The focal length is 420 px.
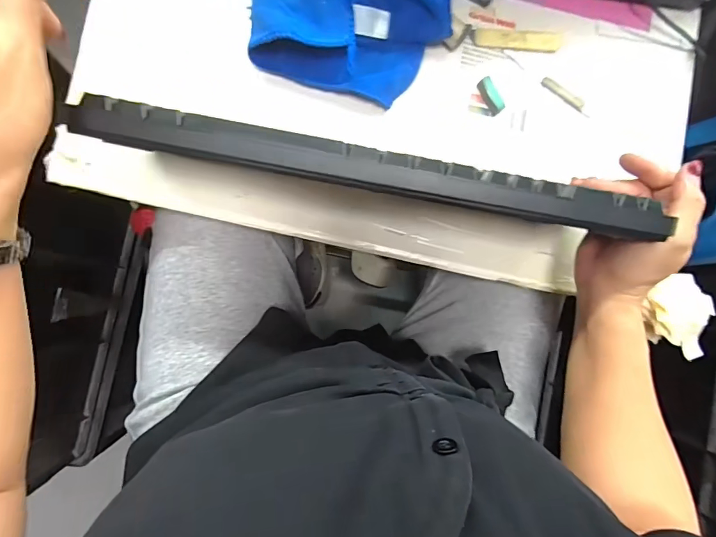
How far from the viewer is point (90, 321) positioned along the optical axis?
69.1 centimetres

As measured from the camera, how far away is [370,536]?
164 millimetres

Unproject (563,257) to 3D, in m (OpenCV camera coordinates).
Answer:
(0.214, -0.011, 0.440)

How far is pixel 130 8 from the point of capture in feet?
1.381

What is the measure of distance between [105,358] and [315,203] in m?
0.513

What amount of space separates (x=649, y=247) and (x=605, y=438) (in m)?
0.161

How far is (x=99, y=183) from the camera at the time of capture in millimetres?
409

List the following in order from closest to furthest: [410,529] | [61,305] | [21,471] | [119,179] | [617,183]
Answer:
[410,529] < [21,471] < [617,183] < [119,179] < [61,305]

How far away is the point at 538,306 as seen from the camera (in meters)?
0.480

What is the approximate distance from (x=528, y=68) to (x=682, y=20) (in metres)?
0.197

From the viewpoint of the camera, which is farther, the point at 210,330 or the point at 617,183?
the point at 210,330

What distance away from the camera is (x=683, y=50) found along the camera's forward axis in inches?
18.74

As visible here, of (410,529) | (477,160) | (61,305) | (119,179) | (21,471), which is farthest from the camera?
(61,305)

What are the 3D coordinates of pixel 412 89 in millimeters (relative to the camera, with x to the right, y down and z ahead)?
(57, -188, 441)

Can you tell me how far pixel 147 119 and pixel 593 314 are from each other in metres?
0.388

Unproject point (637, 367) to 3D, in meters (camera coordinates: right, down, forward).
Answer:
(0.237, 0.084, 0.358)

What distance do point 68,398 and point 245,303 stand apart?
1.444ft

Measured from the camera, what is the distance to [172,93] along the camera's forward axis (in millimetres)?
439

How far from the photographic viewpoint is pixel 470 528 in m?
0.173

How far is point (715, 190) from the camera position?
80.1cm

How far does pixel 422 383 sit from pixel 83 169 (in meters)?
0.374

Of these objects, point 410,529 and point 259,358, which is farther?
point 259,358
